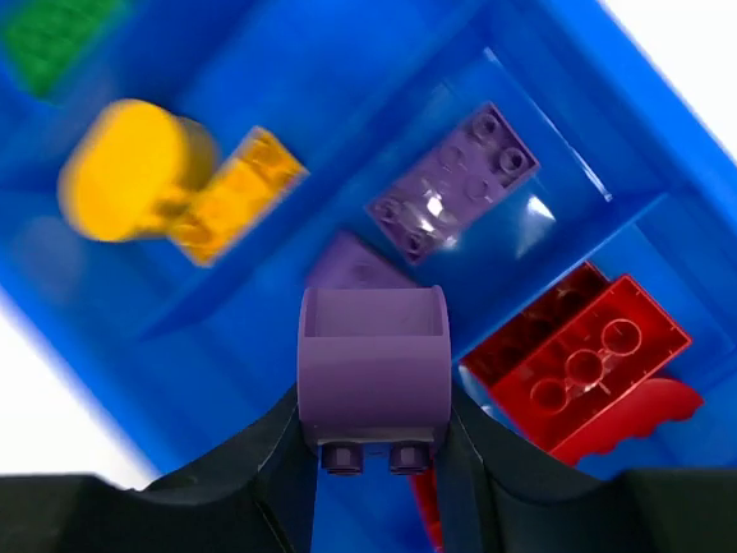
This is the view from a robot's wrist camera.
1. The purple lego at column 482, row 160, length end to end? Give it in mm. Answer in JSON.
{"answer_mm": 62}
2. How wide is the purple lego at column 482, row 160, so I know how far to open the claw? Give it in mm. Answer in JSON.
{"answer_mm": 31}
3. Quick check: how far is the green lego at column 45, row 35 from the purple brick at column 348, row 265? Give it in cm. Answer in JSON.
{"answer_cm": 16.3}
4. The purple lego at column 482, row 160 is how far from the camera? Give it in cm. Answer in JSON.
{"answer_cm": 19.2}
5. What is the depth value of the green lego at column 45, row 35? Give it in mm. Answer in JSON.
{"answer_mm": 212}
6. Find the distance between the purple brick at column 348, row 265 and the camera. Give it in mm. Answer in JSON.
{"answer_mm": 209}
